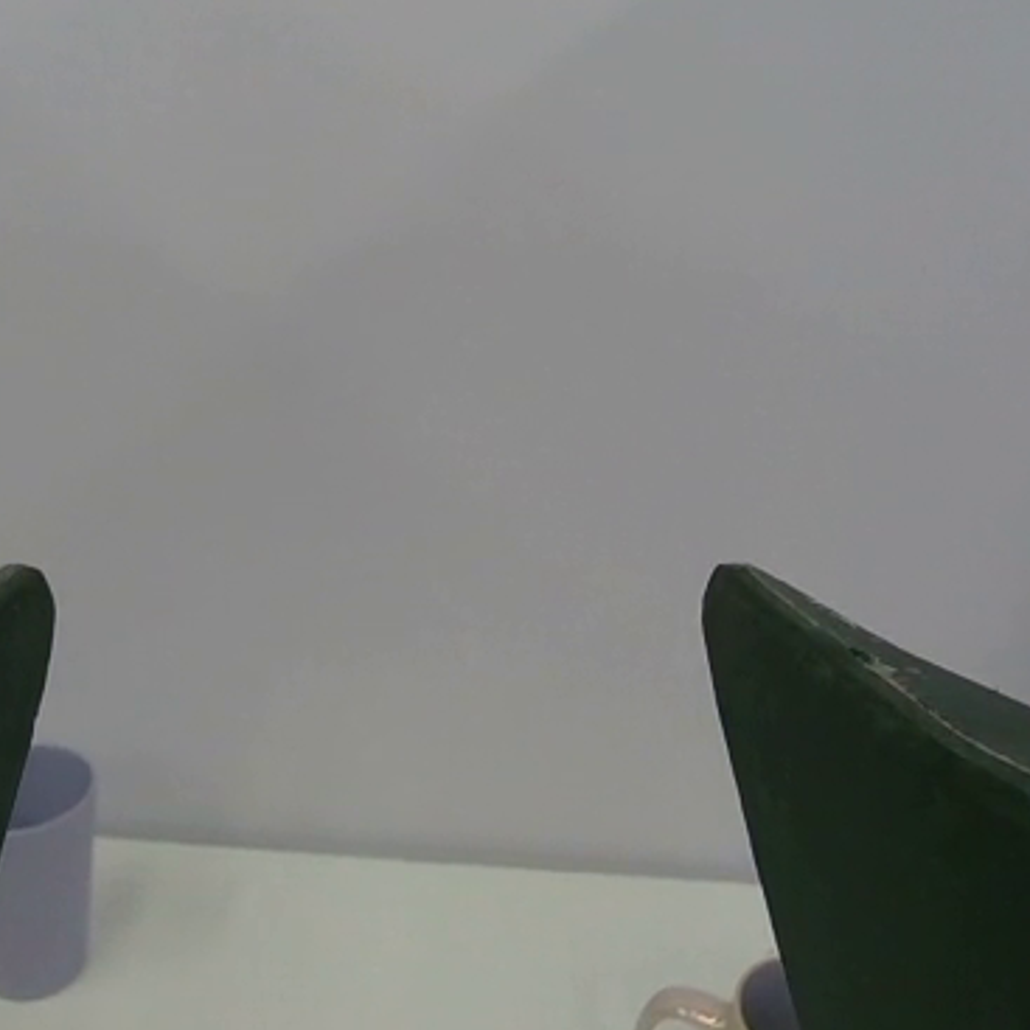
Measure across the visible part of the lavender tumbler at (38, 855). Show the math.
True size: about 14.2 cm
Endpoints: (29, 996), (46, 747)
Size in pixels = sqrt((46 - 29)^2 + (996 - 747)^2) = 250 px
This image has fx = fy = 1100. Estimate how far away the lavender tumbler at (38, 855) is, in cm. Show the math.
Depth = focal length * true size / size in pixels = 1100 * 14.2 / 250 = 62.5 cm
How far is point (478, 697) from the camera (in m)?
0.74
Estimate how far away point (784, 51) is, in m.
0.61
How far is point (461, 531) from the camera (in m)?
0.71
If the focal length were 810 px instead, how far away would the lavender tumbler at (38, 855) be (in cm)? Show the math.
Depth = focal length * true size / size in pixels = 810 * 14.2 / 250 = 46.0 cm
